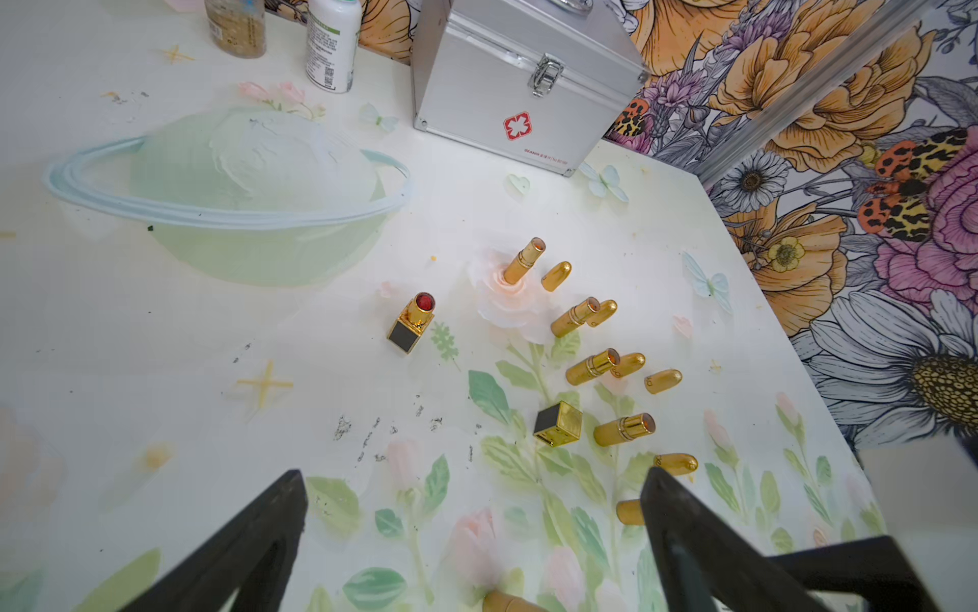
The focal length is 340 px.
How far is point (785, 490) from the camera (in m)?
0.43
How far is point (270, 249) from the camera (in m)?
0.29
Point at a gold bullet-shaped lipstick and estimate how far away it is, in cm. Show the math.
Position in the image: (527, 256)
Edge pixels: (507, 282), (541, 239)
Size in pixels = √((541 − 507)² + (282 − 239)²) = 55 px
Actual size ≈ 6.1 cm
Distance = focal length × actual size ÷ size in pixels = 340 × 6.1 ÷ 55 = 37.7 cm
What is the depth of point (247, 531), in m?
0.07
